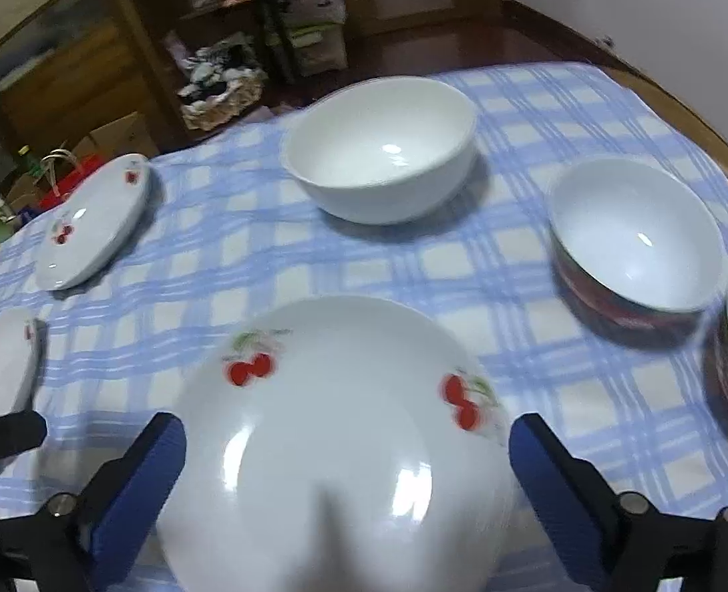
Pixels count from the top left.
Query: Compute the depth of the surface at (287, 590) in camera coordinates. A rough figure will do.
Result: 160 mm
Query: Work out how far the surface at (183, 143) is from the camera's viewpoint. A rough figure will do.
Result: 1298 mm
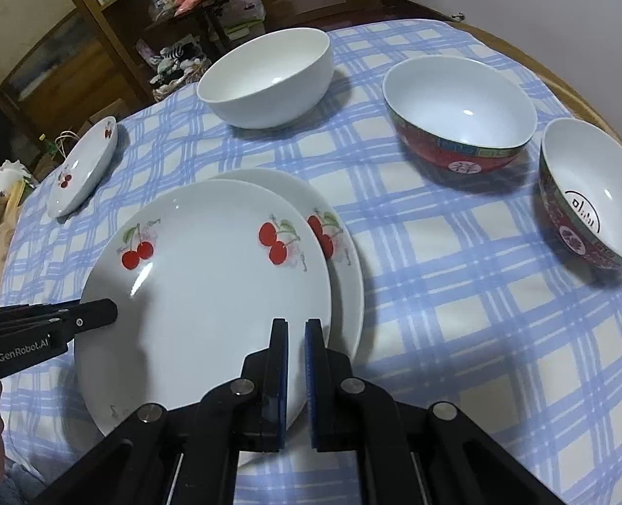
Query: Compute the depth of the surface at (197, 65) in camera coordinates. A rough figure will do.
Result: 1050 mm
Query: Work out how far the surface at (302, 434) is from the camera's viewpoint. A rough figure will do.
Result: 141 mm
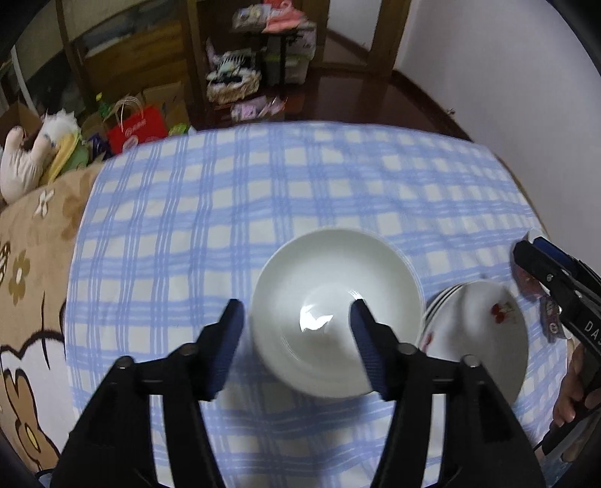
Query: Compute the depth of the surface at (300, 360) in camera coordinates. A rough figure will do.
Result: 186 mm
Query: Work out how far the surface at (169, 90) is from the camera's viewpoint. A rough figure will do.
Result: 764 mm
